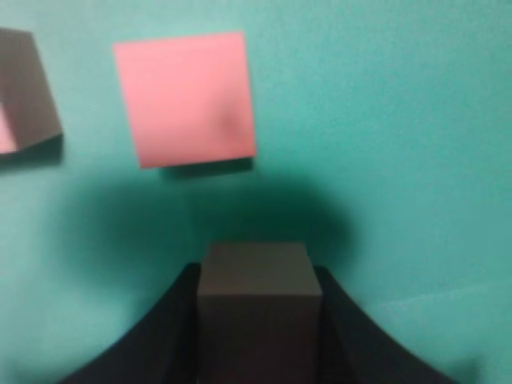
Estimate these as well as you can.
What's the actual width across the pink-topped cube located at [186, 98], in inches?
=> Approximately 1.3 inches
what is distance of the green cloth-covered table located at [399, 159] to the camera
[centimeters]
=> Approximately 14.2 centimeters
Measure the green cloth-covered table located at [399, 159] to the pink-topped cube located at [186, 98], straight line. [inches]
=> Approximately 3.2 inches
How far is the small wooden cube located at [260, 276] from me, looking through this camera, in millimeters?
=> Approximately 105 millimeters
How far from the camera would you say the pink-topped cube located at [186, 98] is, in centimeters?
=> Approximately 10.1 centimeters
